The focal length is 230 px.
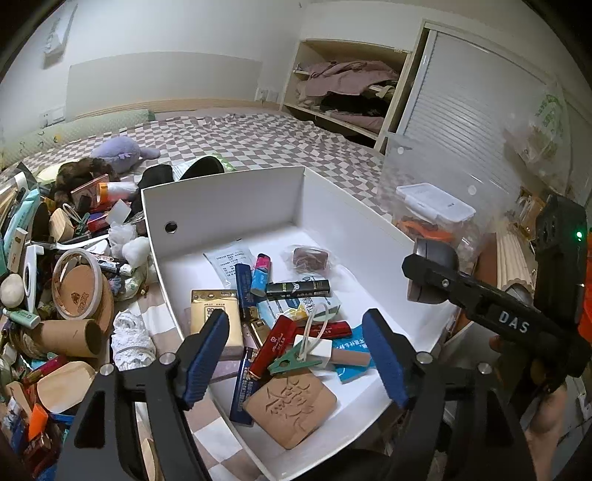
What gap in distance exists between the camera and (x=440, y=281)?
12.4 centimetres

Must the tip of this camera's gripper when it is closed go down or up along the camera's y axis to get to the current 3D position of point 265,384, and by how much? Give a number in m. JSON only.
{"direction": "down", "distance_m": 0.084}

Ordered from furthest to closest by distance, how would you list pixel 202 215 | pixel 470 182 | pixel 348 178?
pixel 348 178, pixel 470 182, pixel 202 215

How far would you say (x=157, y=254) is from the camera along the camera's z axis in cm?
28.5

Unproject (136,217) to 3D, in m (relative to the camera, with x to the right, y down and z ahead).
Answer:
(-0.227, -0.052, 0.269)

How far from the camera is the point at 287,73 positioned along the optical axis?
1.186 metres

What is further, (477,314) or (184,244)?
(184,244)

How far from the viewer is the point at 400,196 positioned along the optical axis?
36.3 cm

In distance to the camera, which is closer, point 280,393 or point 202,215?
point 280,393

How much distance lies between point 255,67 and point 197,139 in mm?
809

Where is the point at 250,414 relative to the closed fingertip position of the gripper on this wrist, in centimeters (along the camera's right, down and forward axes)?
(-3.7, 10.3, 2.7)

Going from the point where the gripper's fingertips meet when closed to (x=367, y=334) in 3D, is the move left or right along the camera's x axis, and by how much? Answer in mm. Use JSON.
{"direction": "right", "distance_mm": 37}

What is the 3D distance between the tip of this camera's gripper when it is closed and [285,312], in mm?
134

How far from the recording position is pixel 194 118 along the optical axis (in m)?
0.894

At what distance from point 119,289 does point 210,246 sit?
0.512ft

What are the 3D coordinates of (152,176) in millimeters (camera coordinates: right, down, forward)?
(-280, -153, 369)

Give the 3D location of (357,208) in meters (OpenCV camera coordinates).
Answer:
(0.088, -0.062, 0.301)

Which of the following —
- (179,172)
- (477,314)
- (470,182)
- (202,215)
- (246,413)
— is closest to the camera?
(477,314)

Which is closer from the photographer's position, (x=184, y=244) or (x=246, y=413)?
(x=246, y=413)

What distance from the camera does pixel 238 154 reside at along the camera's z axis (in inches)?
25.93

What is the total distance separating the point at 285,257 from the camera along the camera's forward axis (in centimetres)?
35.4

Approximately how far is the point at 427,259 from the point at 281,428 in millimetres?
184

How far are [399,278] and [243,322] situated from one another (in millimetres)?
204

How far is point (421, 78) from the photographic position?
679 mm

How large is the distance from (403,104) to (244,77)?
928 mm

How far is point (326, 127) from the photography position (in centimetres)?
124.3

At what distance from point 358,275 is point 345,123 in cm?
109.9
